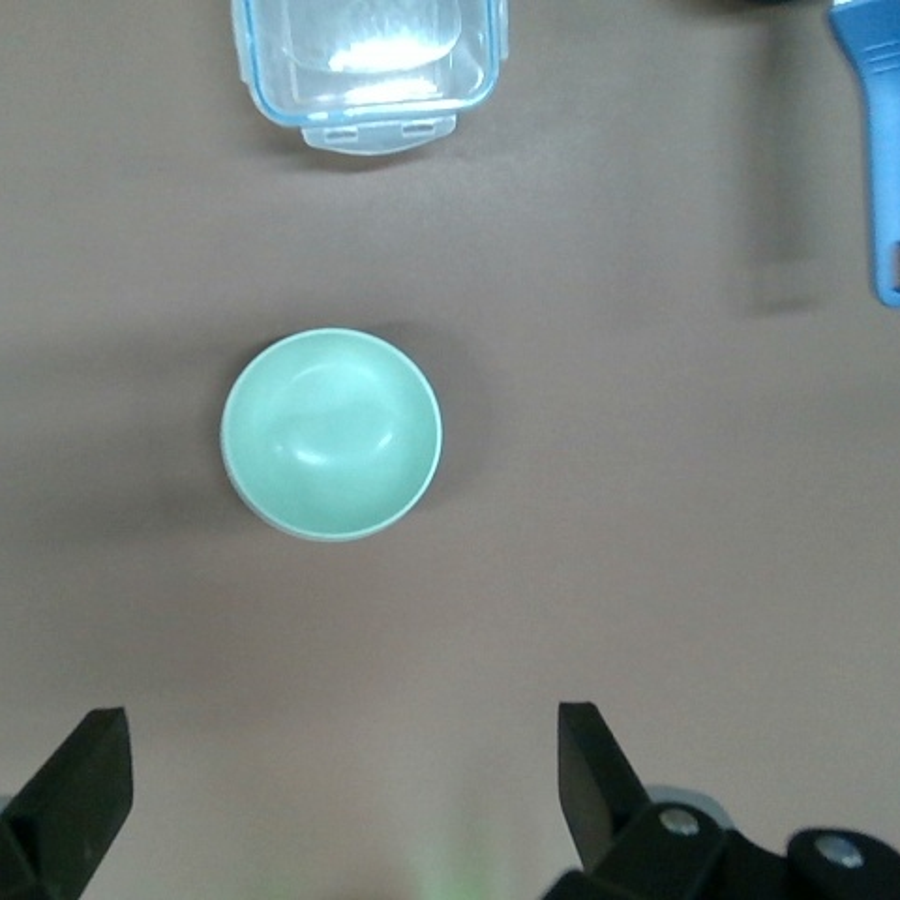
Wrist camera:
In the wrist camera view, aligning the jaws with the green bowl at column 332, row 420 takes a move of 0.026 m to the left and 0.044 m up.
